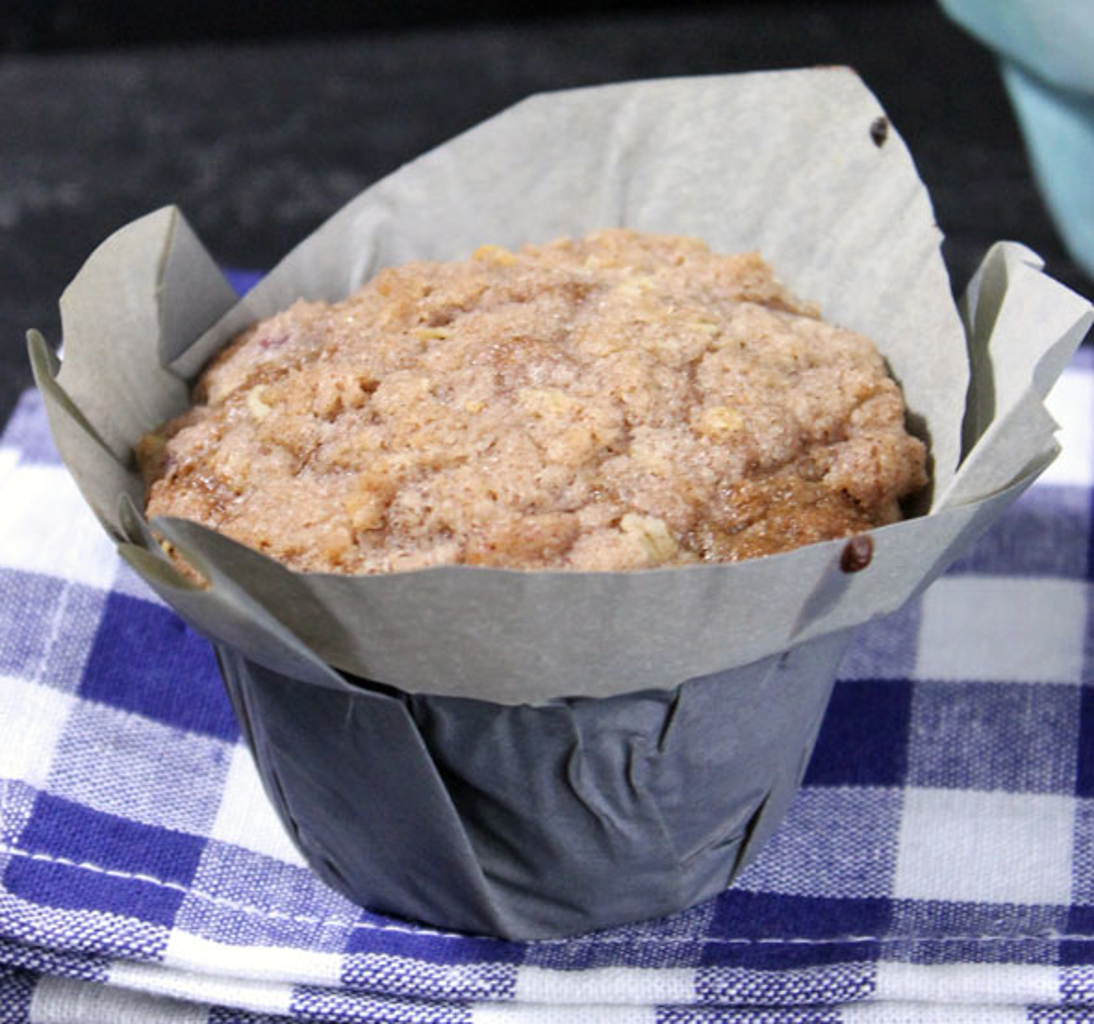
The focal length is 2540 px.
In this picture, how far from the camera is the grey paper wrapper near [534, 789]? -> 24.4 cm
